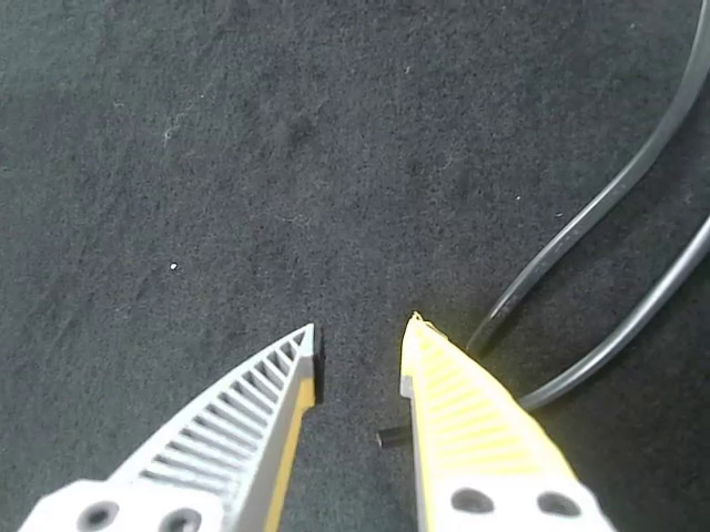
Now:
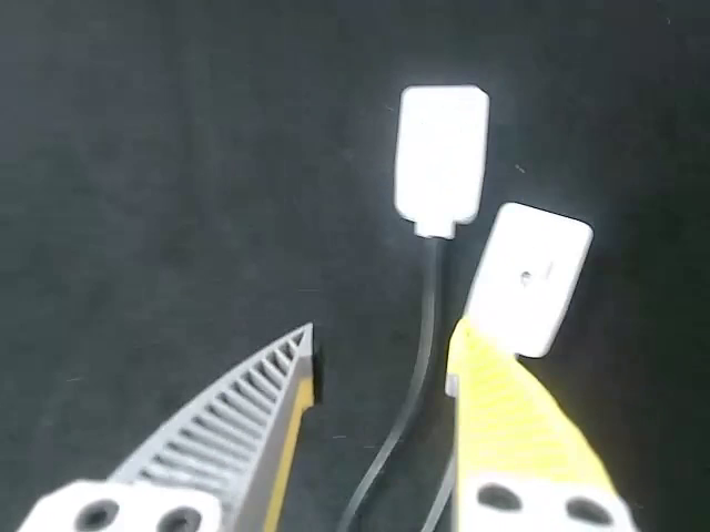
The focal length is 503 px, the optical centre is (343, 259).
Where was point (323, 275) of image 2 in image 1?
[532, 0]
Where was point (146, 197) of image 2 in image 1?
out of view
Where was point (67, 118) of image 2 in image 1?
out of view
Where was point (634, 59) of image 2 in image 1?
out of view
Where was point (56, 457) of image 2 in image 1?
[156, 183]
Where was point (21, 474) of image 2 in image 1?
[115, 198]
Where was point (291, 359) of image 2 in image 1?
on the gripper
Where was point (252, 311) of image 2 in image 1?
[422, 40]
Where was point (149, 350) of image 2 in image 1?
[284, 77]
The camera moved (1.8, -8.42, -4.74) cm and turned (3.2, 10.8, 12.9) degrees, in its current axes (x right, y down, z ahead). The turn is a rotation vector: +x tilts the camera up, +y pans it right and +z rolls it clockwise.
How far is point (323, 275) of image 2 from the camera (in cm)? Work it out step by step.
In image 1: (532, 0)
Lens distortion: small
With the camera's turn undone = (532, 0) rotated by (-3.2, -10.8, -12.9) degrees = (373, 21)
Shift in y = 21 - 275 = -254 px
Pixels from centre = 21 - 259 = -238 px
Depth = (focal length * move down - pixels from centre * move ahead) / shift = (503 * (-8.42) - (-238) * (-4.74)) / (-254) = (-4235.26 - 1128.12) / (-254) = -5363.38 / (-254) = 21.1 cm
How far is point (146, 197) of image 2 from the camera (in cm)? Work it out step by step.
In image 1: out of view, so can't triangulate
Depth by eye: about 23.5 cm
